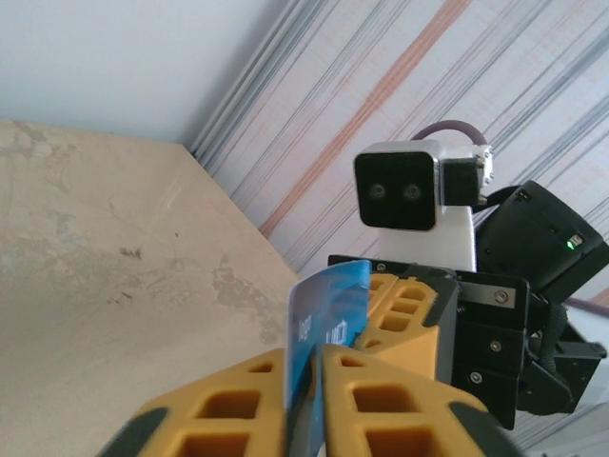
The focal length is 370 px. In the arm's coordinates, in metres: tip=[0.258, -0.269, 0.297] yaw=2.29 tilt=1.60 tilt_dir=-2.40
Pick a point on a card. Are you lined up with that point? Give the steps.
Card: at (328, 305)
Where the gripper would land if it went straight down: (303, 361)
Gap right in the image ≈ 0.001 m
Gap up in the image ≈ 0.015 m
Image right, in the arm's axes = (cos(yaw), sin(yaw)) = (cos(2.29), sin(2.29)) = (-0.659, 0.752)
Image up, in the arm's axes = (-sin(yaw), cos(yaw)) = (-0.752, -0.659)
Move = gap right × image right + gap up × image up = 0.001 × (-0.659, 0.752) + 0.015 × (-0.752, -0.659) = (-0.012, -0.009) m
Goal = tip + move = (0.258, -0.269) + (-0.012, -0.009) = (0.246, -0.278) m
Length of the move = √((-0.012)² + (-0.009)²) = 0.015 m
Lined up (within 0.02 m)? 0.015 < 0.02, so yes
